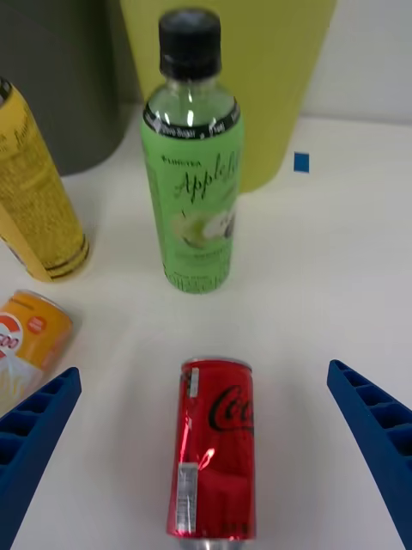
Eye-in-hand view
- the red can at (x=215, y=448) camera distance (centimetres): 19.1
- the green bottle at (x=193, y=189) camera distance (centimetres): 20.7
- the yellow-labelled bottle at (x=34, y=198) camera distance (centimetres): 24.4
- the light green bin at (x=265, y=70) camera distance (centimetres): 27.1
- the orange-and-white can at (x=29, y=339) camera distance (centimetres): 23.7
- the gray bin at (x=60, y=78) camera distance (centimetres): 31.3
